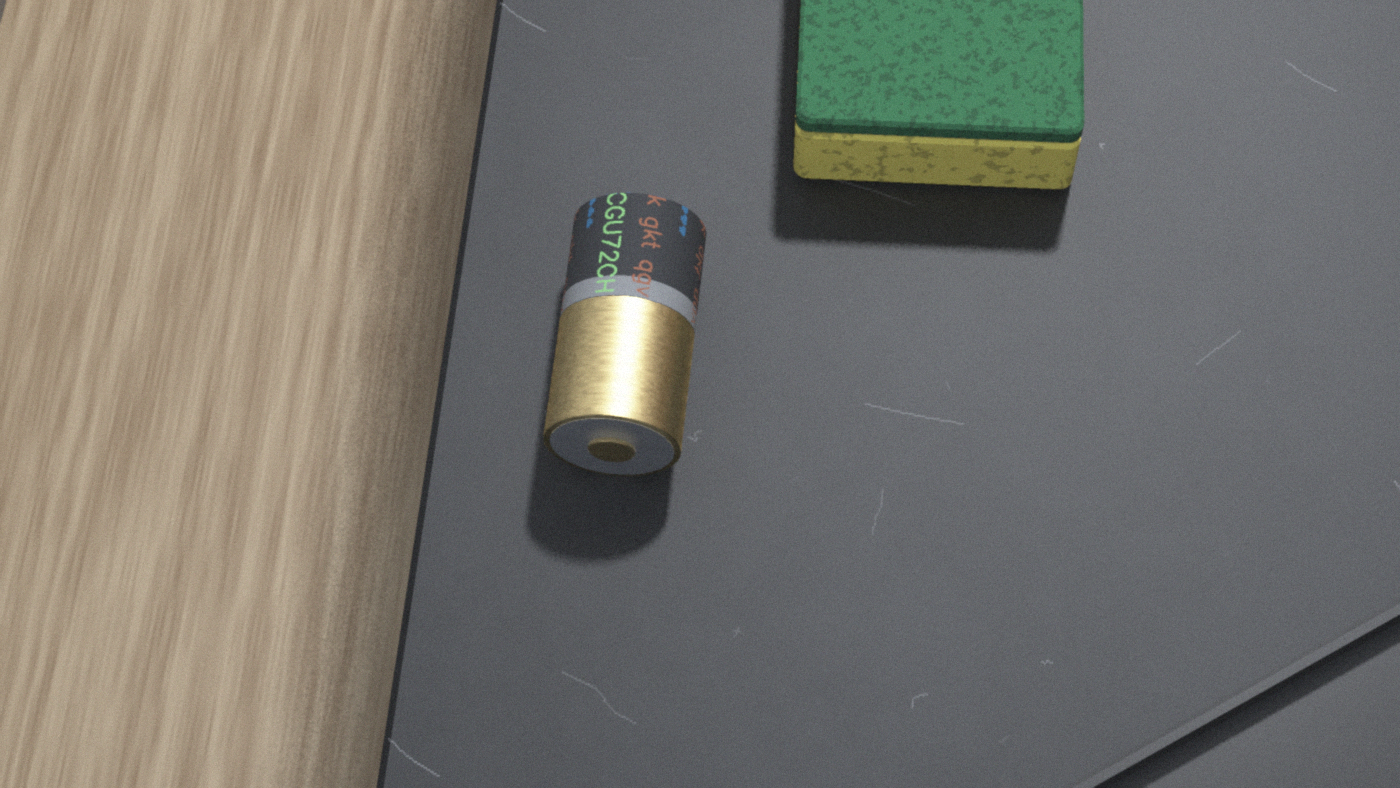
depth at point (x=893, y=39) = 0.71 m.
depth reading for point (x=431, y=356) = 1.40 m.
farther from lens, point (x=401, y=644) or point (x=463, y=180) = Point (x=463, y=180).
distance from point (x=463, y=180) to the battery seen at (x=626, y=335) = 0.80 m.
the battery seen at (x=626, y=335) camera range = 0.67 m.
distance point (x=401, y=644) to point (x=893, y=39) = 0.19 m.
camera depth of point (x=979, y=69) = 0.71 m.
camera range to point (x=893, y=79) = 0.70 m.
